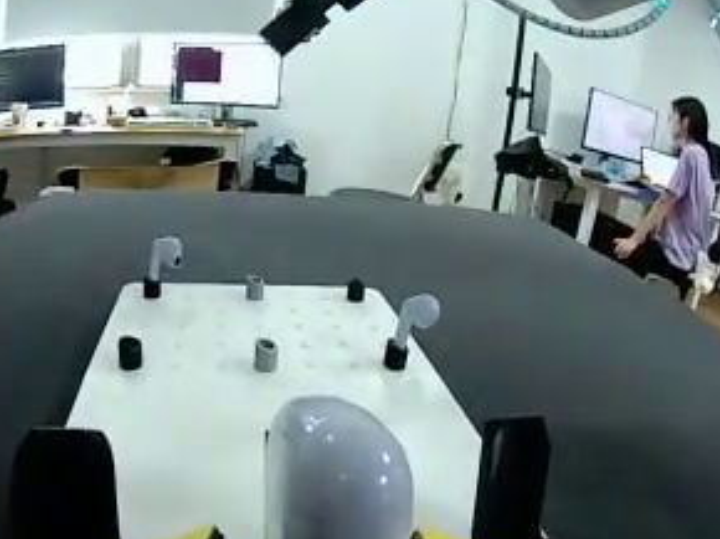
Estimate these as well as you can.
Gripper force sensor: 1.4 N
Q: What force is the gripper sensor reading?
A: The gripper force sensor reads 1.4 N.
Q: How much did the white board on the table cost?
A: I can't tell its price from the photo.
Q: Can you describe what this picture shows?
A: A white board with small black and grey holders, two of them holding pale earbud-like pieces, sits on a dark grey table in front of a gripper with a rounded pale grey object, while a person in a light purple top sits at a desk with monitors in the background.
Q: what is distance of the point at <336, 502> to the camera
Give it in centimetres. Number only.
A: 8.1
